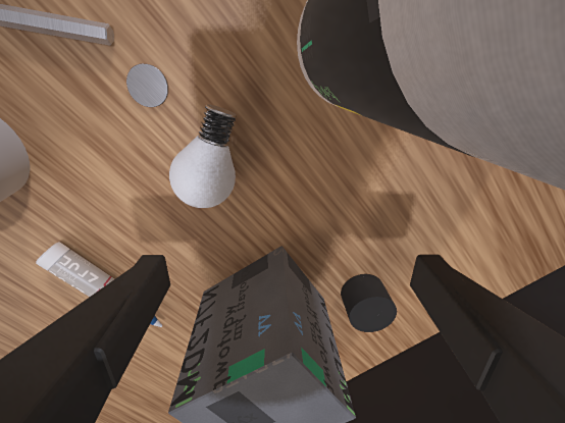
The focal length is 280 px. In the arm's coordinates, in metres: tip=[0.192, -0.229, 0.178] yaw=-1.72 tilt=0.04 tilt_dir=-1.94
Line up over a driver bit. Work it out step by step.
Driver bit: at (47, 22)
Where the gripper would land: (279, 185)
Gap right in the image: about -0.112 m
Gap up in the image: about 0.088 m
Image right, in the arm's axes = (cos(yaw), sin(yaw)) = (cos(-1.72), sin(-1.72)) = (-0.149, -0.989)
Image up, in the arm's axes = (-sin(yaw), cos(yaw)) = (0.989, -0.149)
Move = gap right * image right + gap up * image up = -0.112 * (-0.149, -0.989) + 0.088 * (0.989, -0.149) = (0.104, 0.098) m
Target = tip + move = (0.192, -0.229) + (0.104, 0.098) = (0.296, -0.131) m
Distance to move = sqrt(0.104^2 + 0.098^2) = 0.143 m
Lined up to begin with (within 0.02 m)? 0.143 >= 0.02, so no
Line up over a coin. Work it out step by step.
Coin: at (147, 85)
Where the gripper would land: (279, 185)
Gap right in the image: about -0.073 m
Gap up in the image: about 0.060 m
Image right, in the arm's axes = (cos(yaw), sin(yaw)) = (cos(-1.72), sin(-1.72)) = (-0.149, -0.989)
Image up, in the arm's axes = (-sin(yaw), cos(yaw)) = (0.989, -0.149)
Move = gap right * image right + gap up * image up = -0.073 * (-0.149, -0.989) + 0.060 * (0.989, -0.149) = (0.070, 0.063) m
Target = tip + move = (0.192, -0.229) + (0.070, 0.063) = (0.262, -0.166) m
Distance to move = sqrt(0.070^2 + 0.063^2) = 0.094 m
Lined up to begin with (within 0.02 m)? 0.094 >= 0.02, so no
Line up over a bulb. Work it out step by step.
Bulb: at (206, 162)
Where the gripper would land: (279, 185)
Gap right in the image: about -0.039 m
Gap up in the image: about 0.024 m
Image right, in the arm's axes = (cos(yaw), sin(yaw)) = (cos(-1.72), sin(-1.72)) = (-0.149, -0.989)
Image up, in the arm's axes = (-sin(yaw), cos(yaw)) = (0.989, -0.149)
Move = gap right * image right + gap up * image up = -0.039 * (-0.149, -0.989) + 0.024 * (0.989, -0.149) = (0.030, 0.035) m
Target = tip + move = (0.192, -0.229) + (0.030, 0.035) = (0.222, -0.194) m
Distance to move = sqrt(0.030^2 + 0.035^2) = 0.046 m
Lined up to begin with (within 0.02 m)? 0.046 >= 0.02, so no
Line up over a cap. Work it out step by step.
Cap: at (367, 303)
Where the gripper would land: (279, 185)
Gap right in the image: about 0.060 m
Gap up in the image: about -0.079 m
Image right, in the arm's axes = (cos(yaw), sin(yaw)) = (cos(-1.72), sin(-1.72)) = (-0.149, -0.989)
Image up, in the arm's axes = (-sin(yaw), cos(yaw)) = (0.989, -0.149)
Move = gap right * image right + gap up * image up = 0.060 * (-0.149, -0.989) + (-0.079) * (0.989, -0.149) = (-0.087, -0.048) m
Target = tip + move = (0.192, -0.229) + (-0.087, -0.048) = (0.105, -0.277) m
Distance to move = sqrt((-0.087)^2 + (-0.048)^2) = 0.099 m
Lined up to begin with (within 0.02 m)? 0.099 >= 0.02, so no
